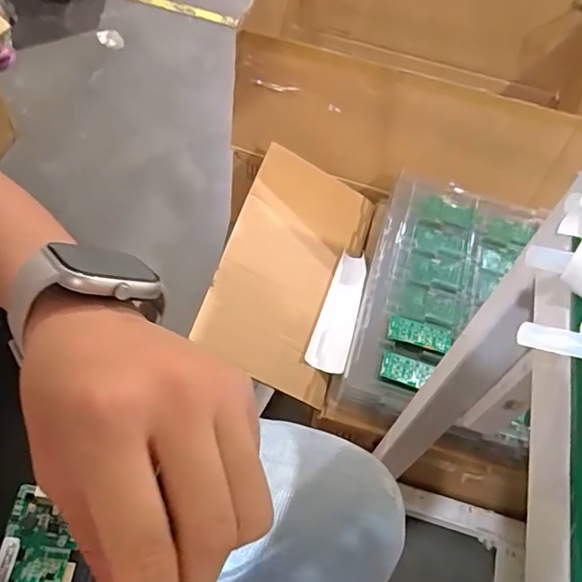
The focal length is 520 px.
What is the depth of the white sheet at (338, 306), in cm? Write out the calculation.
Edges: (361, 257), (323, 372)
True size ≈ 20.6 cm
Size in pixels = √((361 - 323)² + (372 - 257)²) = 121 px
Depth = focal length · true size / size in pixels = 520 · 20.6 / 121 = 88.5 cm
